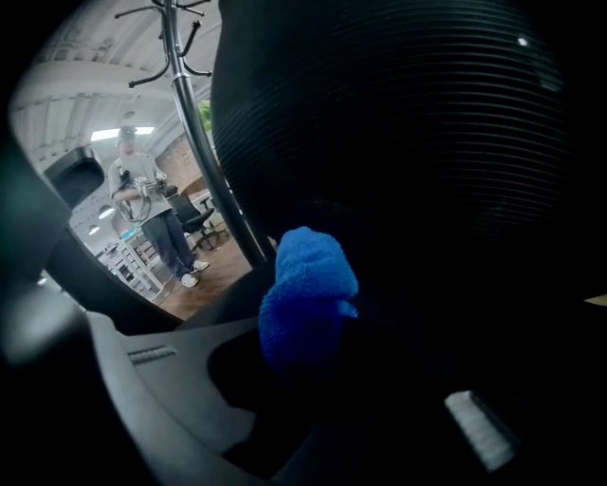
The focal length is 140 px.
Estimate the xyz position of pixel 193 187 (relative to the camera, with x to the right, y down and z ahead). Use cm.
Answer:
(-51.0, -23.9, 53.4)

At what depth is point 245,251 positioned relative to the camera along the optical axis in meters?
0.41

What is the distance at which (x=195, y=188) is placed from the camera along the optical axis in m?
0.56

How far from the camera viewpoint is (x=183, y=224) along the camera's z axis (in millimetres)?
1675

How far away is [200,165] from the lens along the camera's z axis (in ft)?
0.92

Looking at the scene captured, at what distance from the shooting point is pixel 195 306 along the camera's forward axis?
0.92 m

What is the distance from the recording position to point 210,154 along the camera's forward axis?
0.28 metres

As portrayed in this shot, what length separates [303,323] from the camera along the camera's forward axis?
0.07 metres

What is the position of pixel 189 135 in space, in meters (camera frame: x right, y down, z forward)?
(-0.279, -0.250, 0.239)

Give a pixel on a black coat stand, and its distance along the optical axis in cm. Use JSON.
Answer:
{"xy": [189, 132], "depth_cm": 23.5}

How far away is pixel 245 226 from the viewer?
1.257ft
